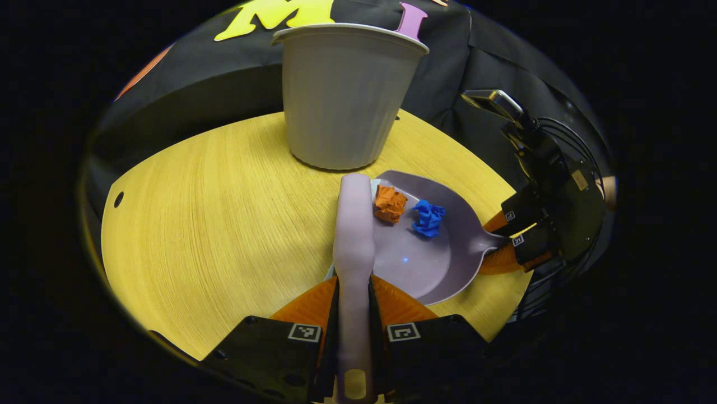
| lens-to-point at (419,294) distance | 16.3 cm. |
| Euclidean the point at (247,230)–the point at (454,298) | 26.5 cm. |
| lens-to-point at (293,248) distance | 18.1 cm. |
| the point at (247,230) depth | 17.7 cm. |
